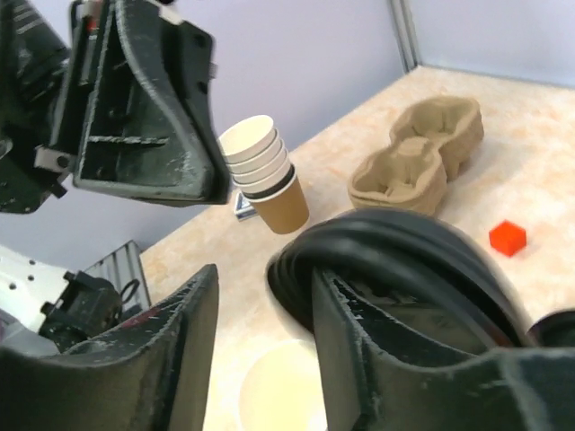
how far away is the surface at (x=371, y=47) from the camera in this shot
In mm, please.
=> 844
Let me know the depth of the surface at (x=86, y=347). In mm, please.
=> 71
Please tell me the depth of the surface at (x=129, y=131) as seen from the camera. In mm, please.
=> 173
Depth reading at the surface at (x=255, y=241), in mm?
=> 627
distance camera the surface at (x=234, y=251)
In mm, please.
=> 628
